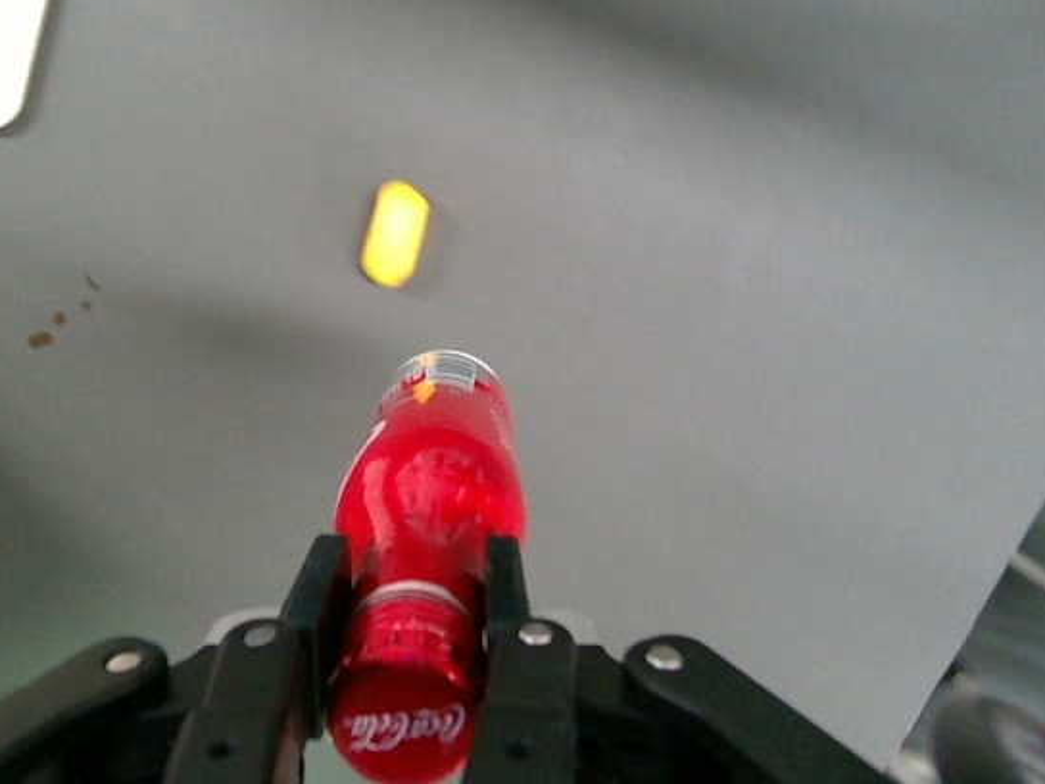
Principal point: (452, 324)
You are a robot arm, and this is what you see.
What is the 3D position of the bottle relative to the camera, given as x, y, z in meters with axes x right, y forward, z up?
-0.005, 0.148, -0.040
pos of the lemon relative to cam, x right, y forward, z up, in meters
-0.045, 0.573, 0.070
